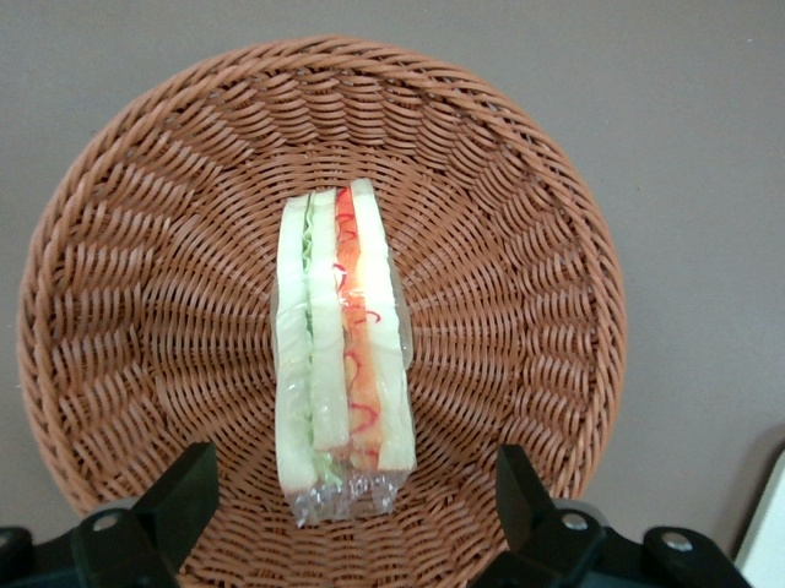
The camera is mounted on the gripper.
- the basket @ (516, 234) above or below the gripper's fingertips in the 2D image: above
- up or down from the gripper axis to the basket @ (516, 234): up
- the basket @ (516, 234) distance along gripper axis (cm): 11.5
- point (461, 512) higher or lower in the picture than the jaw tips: lower
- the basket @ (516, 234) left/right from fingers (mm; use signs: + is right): +80
